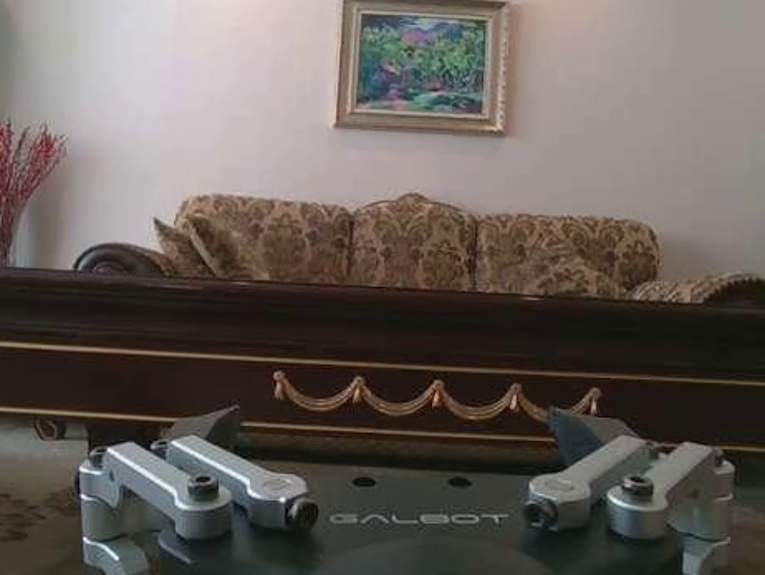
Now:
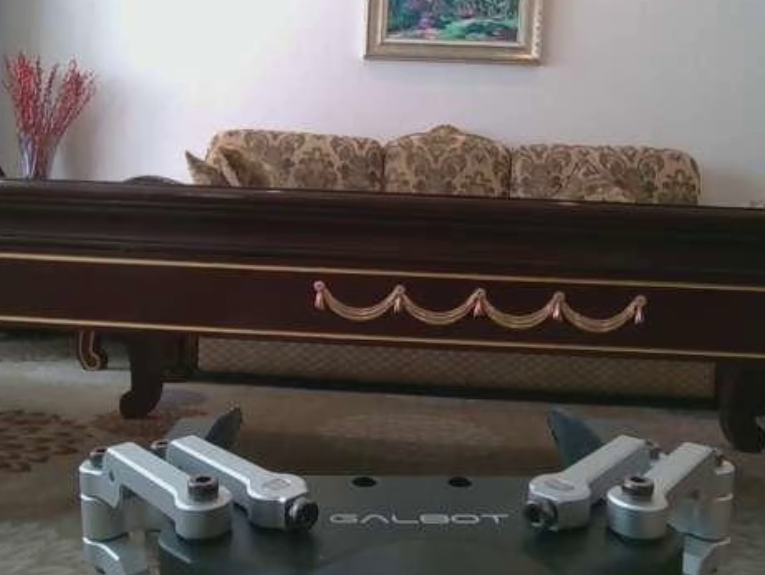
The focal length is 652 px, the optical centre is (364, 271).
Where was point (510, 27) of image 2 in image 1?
[475, 100]
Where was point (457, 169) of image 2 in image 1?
[424, 237]
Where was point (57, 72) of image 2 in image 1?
[27, 134]
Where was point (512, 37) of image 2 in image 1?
[477, 109]
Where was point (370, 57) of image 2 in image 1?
[339, 125]
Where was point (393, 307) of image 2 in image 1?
[352, 398]
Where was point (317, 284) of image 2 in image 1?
[276, 373]
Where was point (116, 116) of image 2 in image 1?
[86, 178]
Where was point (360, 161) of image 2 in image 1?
[328, 228]
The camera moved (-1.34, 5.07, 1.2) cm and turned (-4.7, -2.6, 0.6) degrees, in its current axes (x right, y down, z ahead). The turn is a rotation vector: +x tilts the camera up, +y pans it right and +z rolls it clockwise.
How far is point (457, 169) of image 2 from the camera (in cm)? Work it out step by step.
In image 1: (424, 237)
Lens distortion: small
Corrected for the turn = (424, 237) rotated by (4.7, 2.6, -0.6) degrees = (454, 182)
Shift in y = 182 - 169 = 13 px
Pixels from centre = 182 - 271 = -89 px
Depth = (focal length * move down - pixels from centre * move ahead) / shift = (652 * 5.07 - (-89) * 1.2) / 13 = (3305.64 - (-106.8)) / 13 = 3412.44 / 13 = 262.5 cm
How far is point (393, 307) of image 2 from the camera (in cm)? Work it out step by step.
In image 1: (352, 398)
Lens distortion: small
Corrected for the turn = (352, 398) rotated by (4.7, 2.6, -0.6) degrees = (383, 343)
Shift in y = 343 - 307 = 36 px
Pixels from centre = 343 - 271 = 72 px
Depth = (focal length * move down - pixels from centre * move ahead) / shift = (652 * 5.07 - 72 * 1.2) / 36 = (3305.64 - 86.4) / 36 = 3219.24 / 36 = 89.4 cm
